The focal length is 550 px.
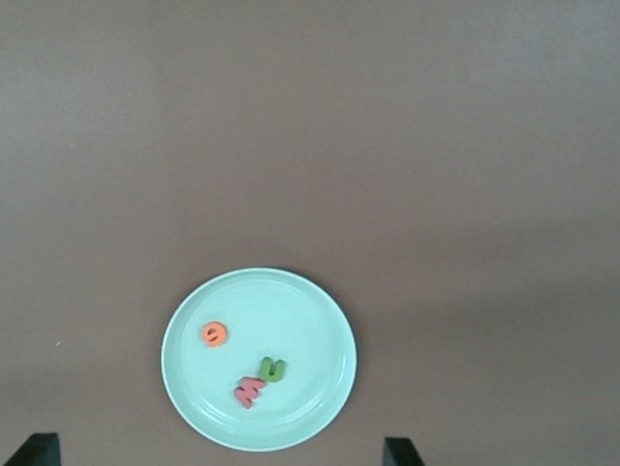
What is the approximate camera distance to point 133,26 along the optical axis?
0.52 meters

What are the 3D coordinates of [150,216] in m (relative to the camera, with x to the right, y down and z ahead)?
(-0.162, -0.017, 0.544)

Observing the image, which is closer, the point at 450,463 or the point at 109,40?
the point at 109,40

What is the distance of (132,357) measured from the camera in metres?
0.56

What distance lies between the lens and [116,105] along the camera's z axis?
525 mm

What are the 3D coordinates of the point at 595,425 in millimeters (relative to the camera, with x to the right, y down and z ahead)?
(310, 211, 615)

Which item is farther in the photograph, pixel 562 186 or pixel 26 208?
pixel 562 186

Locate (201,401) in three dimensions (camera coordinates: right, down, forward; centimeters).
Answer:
(-11.5, 17.9, 57.0)

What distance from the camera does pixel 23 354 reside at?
0.56 meters

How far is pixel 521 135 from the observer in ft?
1.84

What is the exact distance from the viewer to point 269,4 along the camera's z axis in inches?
20.60

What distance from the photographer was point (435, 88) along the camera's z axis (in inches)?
21.55

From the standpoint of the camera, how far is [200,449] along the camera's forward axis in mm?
587

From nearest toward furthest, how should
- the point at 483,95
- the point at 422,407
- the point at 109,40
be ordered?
the point at 109,40 → the point at 483,95 → the point at 422,407

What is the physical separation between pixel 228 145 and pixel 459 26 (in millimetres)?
248

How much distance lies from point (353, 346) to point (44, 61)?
41.3 centimetres

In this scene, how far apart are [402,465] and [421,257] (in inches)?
17.80

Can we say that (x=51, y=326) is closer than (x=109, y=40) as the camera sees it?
No

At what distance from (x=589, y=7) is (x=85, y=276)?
0.56 m

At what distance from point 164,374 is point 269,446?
0.14 meters

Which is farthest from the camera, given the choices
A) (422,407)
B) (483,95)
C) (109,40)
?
(422,407)

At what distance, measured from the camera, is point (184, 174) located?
21.29 inches

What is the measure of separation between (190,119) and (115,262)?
0.17 metres
